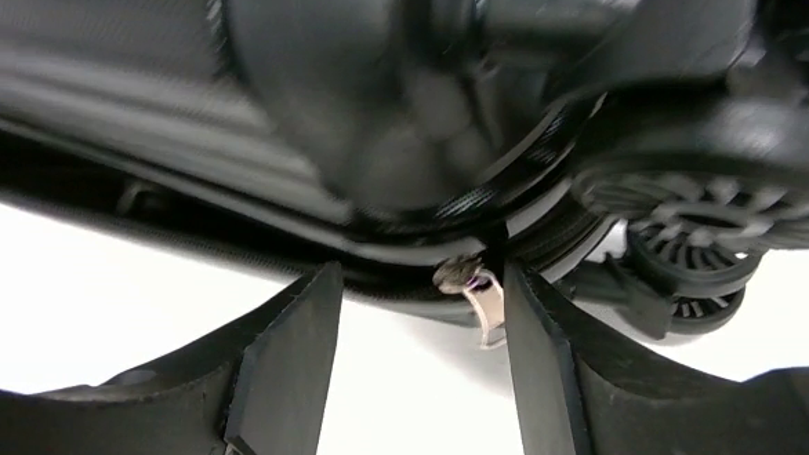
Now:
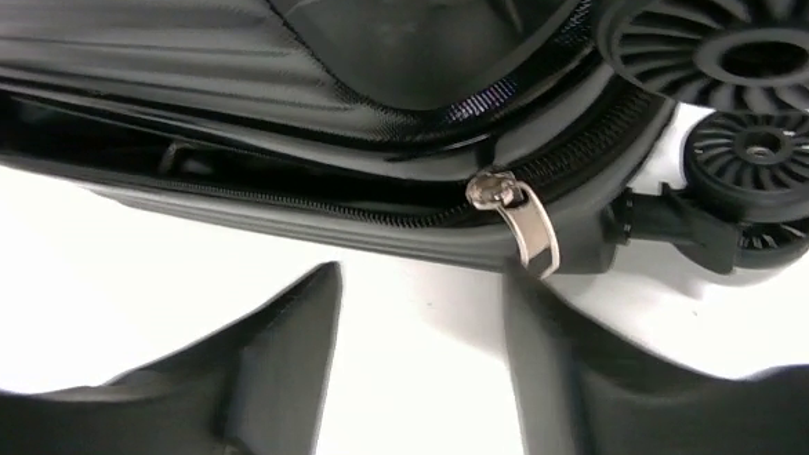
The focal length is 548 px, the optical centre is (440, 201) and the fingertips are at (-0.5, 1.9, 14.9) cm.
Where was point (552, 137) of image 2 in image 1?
[519, 231]
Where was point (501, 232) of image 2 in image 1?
[464, 307]
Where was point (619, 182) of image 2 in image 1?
[570, 267]
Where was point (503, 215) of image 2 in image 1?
[466, 296]
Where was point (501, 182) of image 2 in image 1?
[469, 271]
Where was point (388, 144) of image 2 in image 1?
[368, 231]
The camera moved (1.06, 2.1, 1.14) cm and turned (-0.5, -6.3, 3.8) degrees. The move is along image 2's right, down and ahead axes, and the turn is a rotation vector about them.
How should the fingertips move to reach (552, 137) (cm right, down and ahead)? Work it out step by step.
Same point in image 1: (519, 231)
Lens distortion: small
With the camera's turn undone = (519, 231) rotated by (0.5, 6.3, -3.8) degrees = (583, 219)
Shift in y = 219 - 137 = 82 px
Pixels from centre = 219 - 201 = 18 px
Depth = (focal length * move down - pixels from centre * move ahead) / shift = (548 * 2.1 - 18 * 1.14) / 82 = (1150.8 - 20.52) / 82 = 1130.28 / 82 = 13.8 cm
Right of the camera = (x - centre x) * depth / focal length = (552 - 440) * 13.8 / 548 = 2.8 cm
Down from the camera = (y - centre y) * depth / focal length = (137 - 201) * 13.8 / 548 = -1.6 cm
From the fingertips = (right, down, depth) - fingertips = (2.8, -1.6, 13.8) - (-0.5, 1.9, 14.9) = (3.3, -3.5, -1.1) cm
Between the fingers? no
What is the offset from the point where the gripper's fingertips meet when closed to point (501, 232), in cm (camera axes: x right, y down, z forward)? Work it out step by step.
Same point in image 1: (464, 307)
Lens distortion: small
With the camera's turn undone = (464, 307) rotated by (0.5, 6.3, -3.8) degrees = (532, 299)
Shift in y = 299 - 232 = 67 px
Pixels from centre = 299 - 201 = 98 px
Depth = (focal length * move down - pixels from centre * move ahead) / shift = (548 * 2.1 - 98 * 1.14) / 67 = (1150.8 - 111.72) / 67 = 1039.08 / 67 = 15.5 cm
Right of the camera = (x - centre x) * depth / focal length = (501 - 440) * 15.5 / 548 = 1.7 cm
Down from the camera = (y - centre y) * depth / focal length = (232 - 201) * 15.5 / 548 = 0.9 cm
From the fingertips = (right, down, depth) - fingertips = (1.7, 0.9, 15.5) - (-0.5, 1.9, 14.9) = (2.2, -1.0, 0.6) cm
Between the fingers? maybe
